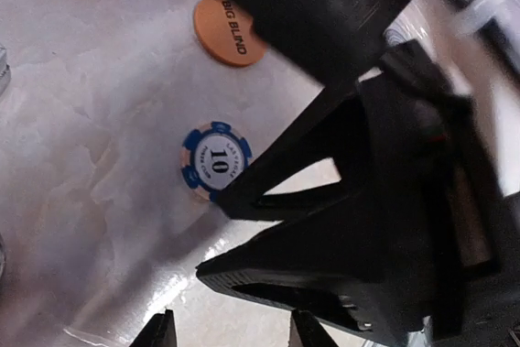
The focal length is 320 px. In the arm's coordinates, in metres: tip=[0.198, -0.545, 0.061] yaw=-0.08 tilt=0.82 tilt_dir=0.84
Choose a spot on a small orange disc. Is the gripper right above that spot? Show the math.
Small orange disc: at (223, 30)
Going straight down, the gripper lands at: (169, 295)
Gap right in the picture ≈ 0.028 m
Gap up in the picture ≈ 0.137 m
Picture right, in the arm's axes = (cos(yaw), sin(yaw)) = (cos(-0.08), sin(-0.08)) = (0.997, -0.080)
Picture up, in the arm's axes = (-sin(yaw), cos(yaw)) = (0.080, 0.997)
Move = gap right × picture right + gap up × picture up = 0.028 × (0.997, -0.080) + 0.137 × (0.080, 0.997) = (0.039, 0.134) m
New position = tip + move = (0.198, -0.545) + (0.039, 0.134) = (0.237, -0.411) m
Length of the move = √(0.039² + 0.134²) = 0.140 m
Lined up (within 0.02 m)? 0.140 ≥ 0.02, so no
